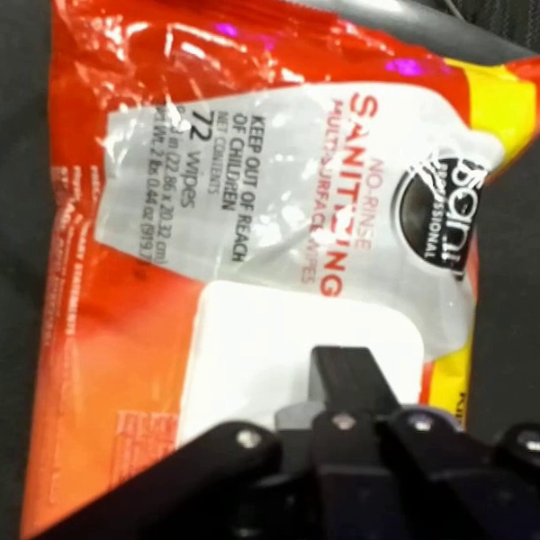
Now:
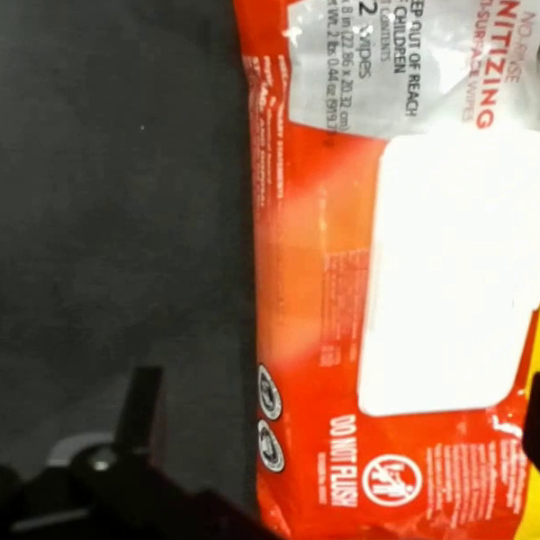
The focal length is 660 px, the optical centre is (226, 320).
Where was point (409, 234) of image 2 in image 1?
[227, 403]
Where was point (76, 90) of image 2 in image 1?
out of view
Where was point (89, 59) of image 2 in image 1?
out of view
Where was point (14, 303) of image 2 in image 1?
out of view
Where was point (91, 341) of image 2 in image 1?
out of view
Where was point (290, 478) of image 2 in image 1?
out of view
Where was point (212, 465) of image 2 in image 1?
out of view
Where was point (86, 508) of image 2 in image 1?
on the gripper
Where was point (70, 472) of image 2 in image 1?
on the gripper
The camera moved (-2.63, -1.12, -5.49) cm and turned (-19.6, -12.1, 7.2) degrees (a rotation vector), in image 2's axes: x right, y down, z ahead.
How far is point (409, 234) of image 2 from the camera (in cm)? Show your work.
In image 1: (227, 403)
Lens distortion: small
With the camera's turn undone = (227, 403) rotated by (19.6, 12.1, -7.2) degrees = (367, 163)
Disparity in y = 163 - 234 = -71 px
Pixels from centre = 163 - 320 = -157 px
Depth = (focal length * move down - pixels from centre * move ahead) / disparity = (660 * (-1.12) - (-157) * (-5.49)) / (-71) = (-739.2 - 861.93) / (-71) = -1601.13 / (-71) = 22.6 cm
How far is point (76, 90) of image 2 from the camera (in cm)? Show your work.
In image 1: out of view, so can't triangulate
Estimated depth ~ 24.5 cm
